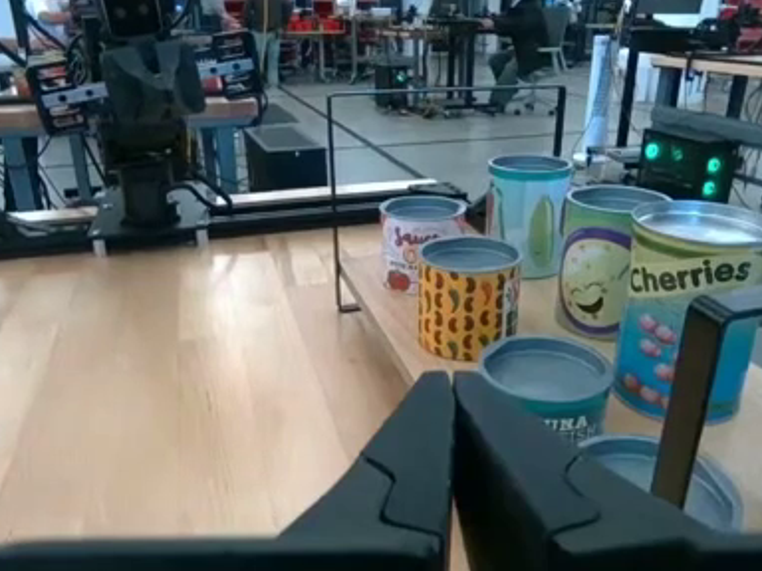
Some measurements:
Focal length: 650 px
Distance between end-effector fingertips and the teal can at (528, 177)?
About 15.3 in.
